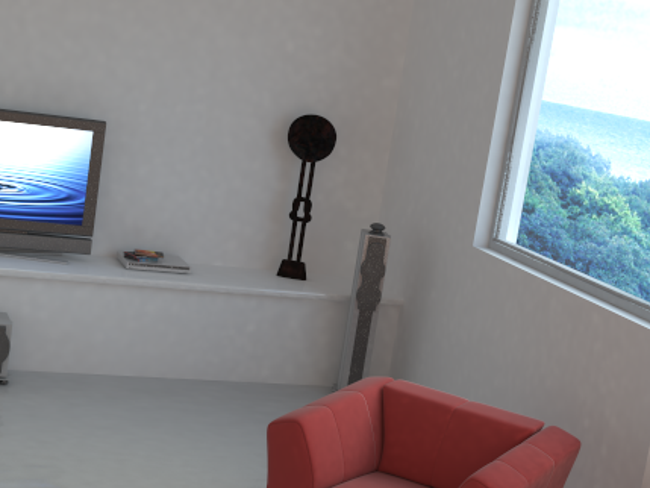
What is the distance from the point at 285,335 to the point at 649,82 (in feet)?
10.3

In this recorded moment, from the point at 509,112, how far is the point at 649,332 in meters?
2.12

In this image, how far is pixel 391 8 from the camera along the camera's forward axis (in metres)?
9.34

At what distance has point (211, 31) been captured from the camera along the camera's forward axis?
894cm

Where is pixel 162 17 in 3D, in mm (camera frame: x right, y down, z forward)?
(-1060, -1479, 8814)

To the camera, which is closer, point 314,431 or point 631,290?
point 314,431

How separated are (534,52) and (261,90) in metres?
2.02

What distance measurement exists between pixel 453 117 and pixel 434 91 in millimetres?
383

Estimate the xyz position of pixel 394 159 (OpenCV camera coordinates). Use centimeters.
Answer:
(49, -59, 945)

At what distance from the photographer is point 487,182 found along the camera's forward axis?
26.8 feet

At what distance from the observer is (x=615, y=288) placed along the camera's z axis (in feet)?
22.9

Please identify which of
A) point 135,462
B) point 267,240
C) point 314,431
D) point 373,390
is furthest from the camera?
point 267,240

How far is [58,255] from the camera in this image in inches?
346

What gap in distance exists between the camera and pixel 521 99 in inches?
317

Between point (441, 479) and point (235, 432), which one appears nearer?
point (441, 479)

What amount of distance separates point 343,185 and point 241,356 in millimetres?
1484

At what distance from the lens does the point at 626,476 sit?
651 cm

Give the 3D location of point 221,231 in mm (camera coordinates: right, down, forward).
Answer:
(-710, -88, 9253)

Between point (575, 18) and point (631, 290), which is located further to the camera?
point (575, 18)

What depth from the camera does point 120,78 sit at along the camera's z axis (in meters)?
8.80

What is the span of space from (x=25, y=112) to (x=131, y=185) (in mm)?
918

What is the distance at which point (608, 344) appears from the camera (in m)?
6.76

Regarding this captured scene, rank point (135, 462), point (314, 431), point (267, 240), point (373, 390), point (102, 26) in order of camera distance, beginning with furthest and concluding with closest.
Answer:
point (267, 240) → point (102, 26) → point (135, 462) → point (373, 390) → point (314, 431)
